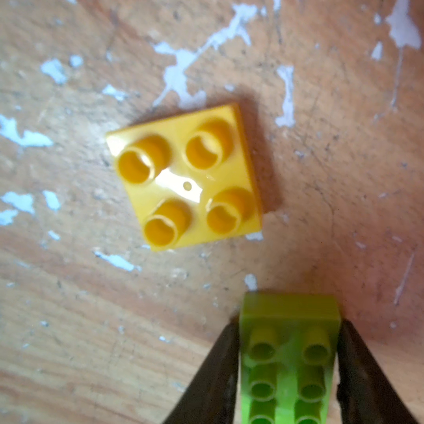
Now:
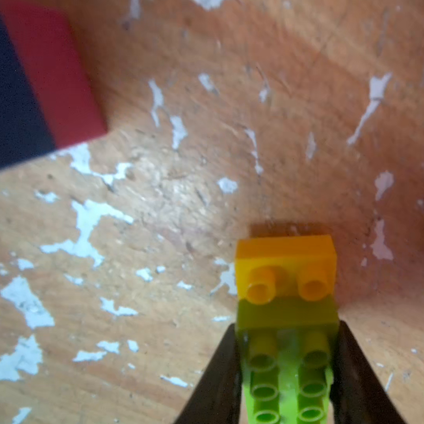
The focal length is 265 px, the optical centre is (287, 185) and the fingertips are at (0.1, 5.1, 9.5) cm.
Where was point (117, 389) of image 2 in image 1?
[39, 273]
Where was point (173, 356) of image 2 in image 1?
[110, 220]
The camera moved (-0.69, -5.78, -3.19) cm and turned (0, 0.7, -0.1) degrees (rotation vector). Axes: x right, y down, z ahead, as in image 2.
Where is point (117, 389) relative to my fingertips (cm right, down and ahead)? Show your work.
Match in image 1: (39, 273)
Lens distortion: small
Corrected for the turn = (39, 273) rotated by (0, -0.7, 0.1) degrees = (33, 274)
Parallax in y = 274 - 389 = -115 px
Pixels from centre = 274 - 185 = 89 px
Depth = (focal length * move down - pixels from centre * move ahead) / parallax = (265 * (-5.78) - 89 * (-3.19)) / (-115) = (-1531.7 - (-283.91)) / (-115) = -1247.79 / (-115) = 10.9 cm
Right of the camera: about -7.0 cm
Down from the camera: about 7.8 cm
Offset = (right, down, depth) - fingertips = (-7.0, 7.8, 10.9) - (0.1, 5.1, 9.5) = (-7.1, 2.7, 1.4) cm
Between the fingers? no
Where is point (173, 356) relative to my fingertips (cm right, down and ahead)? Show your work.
Match in image 1: (110, 220)
Lens distortion: small
Corrected for the turn = (110, 220) rotated by (0, -0.7, 0.1) degrees = (105, 220)
Parallax in y = 220 - 356 = -136 px
Pixels from centre = 220 - 185 = 35 px
Depth = (focal length * move down - pixels from centre * move ahead) / parallax = (265 * (-5.78) - 35 * (-3.19)) / (-136) = (-1531.7 - (-111.65)) / (-136) = -1420.05 / (-136) = 10.4 cm
Right of the camera: about -4.5 cm
Down from the camera: about 6.3 cm
Offset = (right, down, depth) - fingertips = (-4.5, 6.3, 10.4) - (0.1, 5.1, 9.5) = (-4.6, 1.2, 0.9) cm
Between the fingers? maybe
